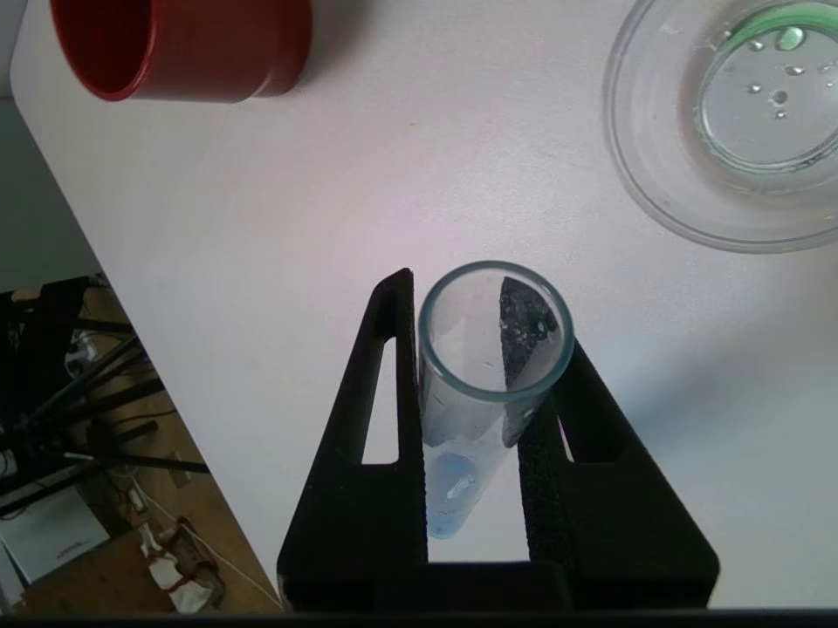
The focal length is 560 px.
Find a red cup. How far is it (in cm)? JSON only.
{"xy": [178, 44], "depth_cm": 22.3}
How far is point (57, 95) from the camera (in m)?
0.444
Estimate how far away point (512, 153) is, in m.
0.241
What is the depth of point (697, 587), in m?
0.066
